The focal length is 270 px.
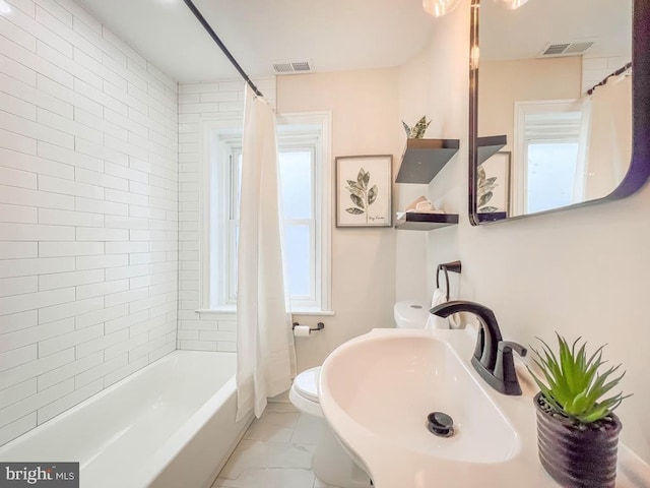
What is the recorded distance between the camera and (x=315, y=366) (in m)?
1.92

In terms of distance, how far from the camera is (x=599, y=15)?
19.1 inches

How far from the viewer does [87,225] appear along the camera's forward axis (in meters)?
1.43

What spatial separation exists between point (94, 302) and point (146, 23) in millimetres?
1601

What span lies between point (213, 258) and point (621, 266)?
2.16 meters

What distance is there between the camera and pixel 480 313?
2.15 ft

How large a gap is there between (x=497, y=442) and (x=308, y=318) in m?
1.54

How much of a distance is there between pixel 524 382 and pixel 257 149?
1588 mm

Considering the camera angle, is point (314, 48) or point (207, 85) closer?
point (314, 48)

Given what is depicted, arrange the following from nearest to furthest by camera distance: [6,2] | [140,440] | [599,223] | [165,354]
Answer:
[599,223]
[6,2]
[140,440]
[165,354]

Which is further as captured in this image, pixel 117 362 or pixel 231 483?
pixel 117 362

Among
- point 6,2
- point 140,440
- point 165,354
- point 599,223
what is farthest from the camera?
point 165,354

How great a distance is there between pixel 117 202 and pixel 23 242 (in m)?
0.51

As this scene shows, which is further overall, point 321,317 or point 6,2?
point 321,317

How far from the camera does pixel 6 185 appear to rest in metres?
1.10

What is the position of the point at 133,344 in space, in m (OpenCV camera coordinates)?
(-1.24, 0.65, 1.72)

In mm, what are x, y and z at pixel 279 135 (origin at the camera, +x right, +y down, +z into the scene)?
(-354, -848, 2080)

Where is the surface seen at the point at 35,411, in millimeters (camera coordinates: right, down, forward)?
(-1313, 757, 1201)

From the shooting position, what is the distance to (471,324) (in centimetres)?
93

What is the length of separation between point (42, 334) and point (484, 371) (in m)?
1.79

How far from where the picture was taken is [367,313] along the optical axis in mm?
1893

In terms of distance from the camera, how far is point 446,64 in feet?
4.35

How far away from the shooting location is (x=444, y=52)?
137 cm
